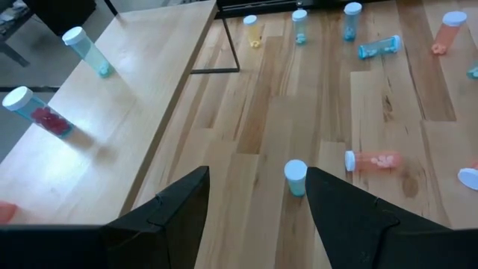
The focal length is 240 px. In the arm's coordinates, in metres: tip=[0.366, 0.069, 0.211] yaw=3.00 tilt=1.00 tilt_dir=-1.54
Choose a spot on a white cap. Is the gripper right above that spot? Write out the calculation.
White cap: at (19, 96)
Going straight down, the gripper lands at: (298, 259)
Gap right in the picture ≈ -0.243 m
Gap up in the picture ≈ 0.123 m
Picture right, in the arm's axes = (cos(yaw), sin(yaw)) = (cos(3.00), sin(3.00)) = (-0.990, 0.141)
Picture up, in the arm's axes = (-sin(yaw), cos(yaw)) = (-0.141, -0.990)
Move = gap right * picture right + gap up * picture up = -0.243 * (-0.990, 0.141) + 0.123 * (-0.141, -0.990) = (0.223, -0.156) m
Target = tip + move = (0.366, 0.069) + (0.223, -0.156) = (0.589, -0.087) m
Length of the move = sqrt(0.223^2 + (-0.156)^2) = 0.272 m
Lined up (within 0.02 m)? 0.272 >= 0.02, so no
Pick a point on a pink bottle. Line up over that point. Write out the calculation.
Pink bottle: at (385, 160)
Going straight down, the gripper lands at: (298, 259)
Gap right in the picture ≈ 0.128 m
Gap up in the picture ≈ 0.110 m
Picture right, in the arm's axes = (cos(yaw), sin(yaw)) = (cos(3.00), sin(3.00)) = (-0.990, 0.141)
Picture up, in the arm's axes = (-sin(yaw), cos(yaw)) = (-0.141, -0.990)
Move = gap right * picture right + gap up * picture up = 0.128 * (-0.990, 0.141) + 0.110 * (-0.141, -0.990) = (-0.142, -0.091) m
Target = tip + move = (0.366, 0.069) + (-0.142, -0.091) = (0.224, -0.022) m
Length of the move = sqrt((-0.142)^2 + (-0.091)^2) = 0.169 m
Lined up to begin with (within 0.02 m)? 0.169 >= 0.02, so no
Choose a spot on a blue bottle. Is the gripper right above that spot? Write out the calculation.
Blue bottle: at (387, 45)
Going straight down, the gripper lands at: (298, 259)
Gap right in the picture ≈ 0.196 m
Gap up in the picture ≈ 0.320 m
Picture right, in the arm's axes = (cos(yaw), sin(yaw)) = (cos(3.00), sin(3.00)) = (-0.990, 0.141)
Picture up, in the arm's axes = (-sin(yaw), cos(yaw)) = (-0.141, -0.990)
Move = gap right * picture right + gap up * picture up = 0.196 * (-0.990, 0.141) + 0.320 * (-0.141, -0.990) = (-0.239, -0.289) m
Target = tip + move = (0.366, 0.069) + (-0.239, -0.289) = (0.127, -0.220) m
Length of the move = sqrt((-0.239)^2 + (-0.289)^2) = 0.375 m
Lined up (within 0.02 m)? 0.375 >= 0.02, so no
